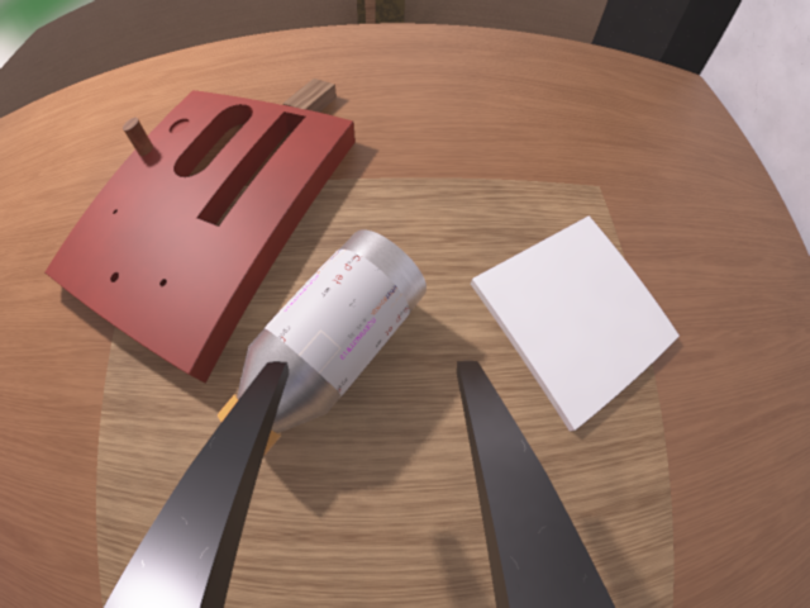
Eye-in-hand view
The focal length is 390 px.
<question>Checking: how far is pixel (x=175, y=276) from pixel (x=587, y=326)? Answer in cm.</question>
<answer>24.9</answer>
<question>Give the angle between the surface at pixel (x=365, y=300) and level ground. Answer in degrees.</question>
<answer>26</answer>
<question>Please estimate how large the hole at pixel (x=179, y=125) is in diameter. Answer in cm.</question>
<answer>1.9</answer>
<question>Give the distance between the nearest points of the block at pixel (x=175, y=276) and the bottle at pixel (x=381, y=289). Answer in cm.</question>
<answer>2.9</answer>
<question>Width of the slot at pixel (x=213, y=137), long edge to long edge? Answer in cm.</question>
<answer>3.4</answer>
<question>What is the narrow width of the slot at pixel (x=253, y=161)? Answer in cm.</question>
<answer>2.1</answer>
